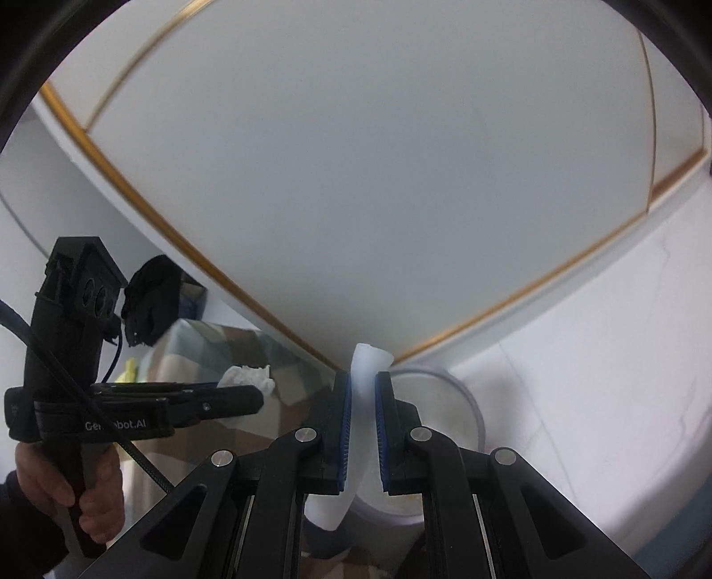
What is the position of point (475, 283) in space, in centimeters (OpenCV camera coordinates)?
(16.0, -3.6, 37.0)

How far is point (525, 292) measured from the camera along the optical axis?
0.403m

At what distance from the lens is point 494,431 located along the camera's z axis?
1.368 feet

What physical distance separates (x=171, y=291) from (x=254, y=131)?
1.305 metres

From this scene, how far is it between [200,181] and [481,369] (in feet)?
1.747

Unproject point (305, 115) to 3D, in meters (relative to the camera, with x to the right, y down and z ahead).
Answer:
(-0.048, -0.160, 0.182)

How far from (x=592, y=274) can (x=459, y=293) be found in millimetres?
349

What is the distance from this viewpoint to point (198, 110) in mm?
151

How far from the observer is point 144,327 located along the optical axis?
3.288ft

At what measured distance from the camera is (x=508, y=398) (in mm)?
434

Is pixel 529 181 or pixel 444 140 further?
pixel 529 181

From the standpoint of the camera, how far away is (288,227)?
0.255 meters

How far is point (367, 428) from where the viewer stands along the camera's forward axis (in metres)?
0.124

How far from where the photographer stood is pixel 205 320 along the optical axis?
1301 mm

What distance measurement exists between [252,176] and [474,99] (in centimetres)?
22.0

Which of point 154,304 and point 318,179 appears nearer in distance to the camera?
point 318,179

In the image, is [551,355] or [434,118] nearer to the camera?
[434,118]

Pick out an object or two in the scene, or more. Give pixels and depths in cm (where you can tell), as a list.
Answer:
- rolled white tube [363, 401]
- bin [463, 401]: 28.9 cm
